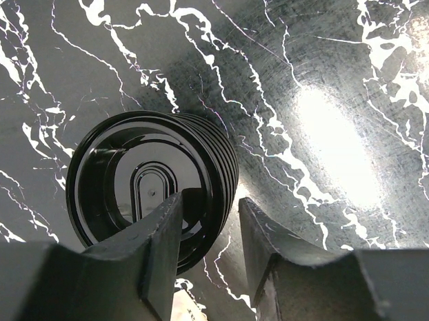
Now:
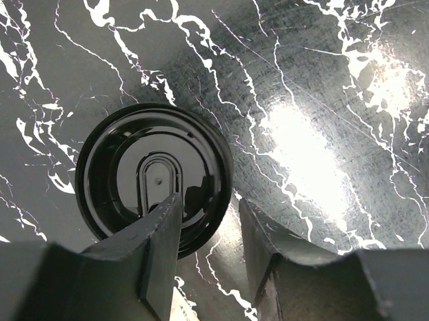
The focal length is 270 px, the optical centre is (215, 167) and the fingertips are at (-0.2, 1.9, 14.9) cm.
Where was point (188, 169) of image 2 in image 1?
[182, 178]
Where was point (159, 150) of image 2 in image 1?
[152, 159]
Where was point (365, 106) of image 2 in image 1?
[389, 101]
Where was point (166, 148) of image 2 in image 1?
[159, 157]
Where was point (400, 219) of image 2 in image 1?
out of view
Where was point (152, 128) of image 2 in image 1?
[144, 136]
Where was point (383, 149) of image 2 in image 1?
[410, 149]
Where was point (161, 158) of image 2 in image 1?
[154, 168]
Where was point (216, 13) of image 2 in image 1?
[217, 3]
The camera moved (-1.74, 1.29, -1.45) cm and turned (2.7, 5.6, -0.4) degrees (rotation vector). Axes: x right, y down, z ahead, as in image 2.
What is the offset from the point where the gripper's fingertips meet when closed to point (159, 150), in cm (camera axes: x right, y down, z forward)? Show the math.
Match in image 1: (152, 159)
Lens distortion: small
Without the rotation = (152, 159) rotated by (-2.7, -5.6, 0.4) degrees = (123, 171)
Shift in x = 123 - 159 = -36 px
Pixels from centre = 123 - 215 = -92 px
Depth = (focal length · move right - pixels from centre · move ahead) / shift = (270 · (-1.74) - (-92) · (-1.45)) / (-36) = (-469.8 - 133.4) / (-36) = -603.2 / (-36) = 16.8 cm
Right of the camera = (x - centre x) · depth / focal length = (159 - 215) · 16.8 / 270 = -3.5 cm
Down from the camera = (y - centre y) · depth / focal length = (150 - 167) · 16.8 / 270 = -1.1 cm
From the fingertips = (right, down, depth) - fingertips = (-3.5, -1.1, 16.8) - (-0.2, 1.9, 14.9) = (-3.3, -3.0, 1.9) cm
Between the fingers? no
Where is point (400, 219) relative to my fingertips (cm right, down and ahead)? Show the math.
Match in image 1: out of view, so can't triangulate
Estimated depth ≈ 25.6 cm
Right of the camera ≈ 17.8 cm
Down from the camera ≈ 5.0 cm
From the fingertips = (right, down, depth) - fingertips = (17.8, 5.0, 25.6) - (-0.2, 1.9, 14.9) = (18.0, 3.1, 10.7) cm
Between the fingers? no
